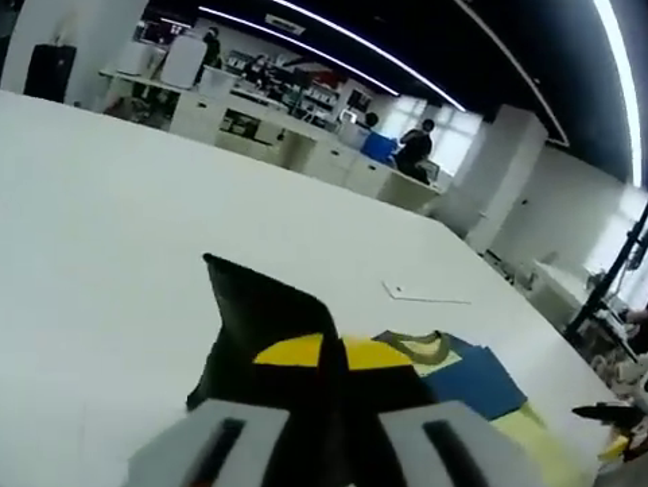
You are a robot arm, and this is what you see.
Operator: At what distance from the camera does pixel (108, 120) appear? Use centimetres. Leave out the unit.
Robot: 64
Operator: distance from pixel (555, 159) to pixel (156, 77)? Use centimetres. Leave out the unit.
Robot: 581
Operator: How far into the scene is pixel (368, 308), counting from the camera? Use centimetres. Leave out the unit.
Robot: 45
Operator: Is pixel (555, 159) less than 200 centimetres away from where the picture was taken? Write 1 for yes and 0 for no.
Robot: 0
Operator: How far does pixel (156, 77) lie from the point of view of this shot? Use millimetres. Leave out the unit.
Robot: 1648
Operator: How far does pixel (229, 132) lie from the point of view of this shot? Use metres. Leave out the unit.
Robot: 4.28
